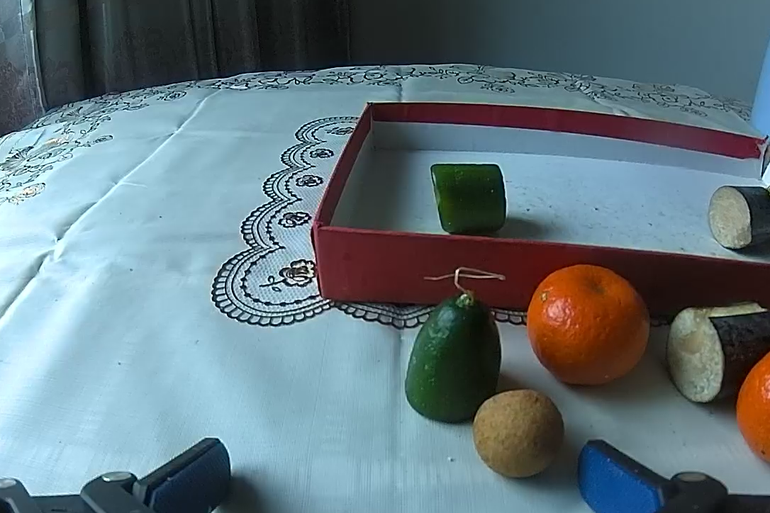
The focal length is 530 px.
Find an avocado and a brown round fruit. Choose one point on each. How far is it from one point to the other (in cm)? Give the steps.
Avocado: at (454, 361), depth ≈ 15.8 cm
Brown round fruit: at (518, 432), depth ≈ 14.2 cm
Difference in the image plane ≈ 2.5 cm
Depth difference = 15.8 - 14.2 = 1.6 cm
Distance = √(difference in the image plane² + depth difference²) = √(2.5² + 1.6²) = 3.0 cm
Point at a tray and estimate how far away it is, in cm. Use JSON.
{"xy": [515, 263], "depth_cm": 19.5}
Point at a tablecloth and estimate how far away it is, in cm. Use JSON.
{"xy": [101, 293], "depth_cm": 22.5}
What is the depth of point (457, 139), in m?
0.350
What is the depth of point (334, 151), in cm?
36.5
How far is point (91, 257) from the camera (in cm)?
25.1
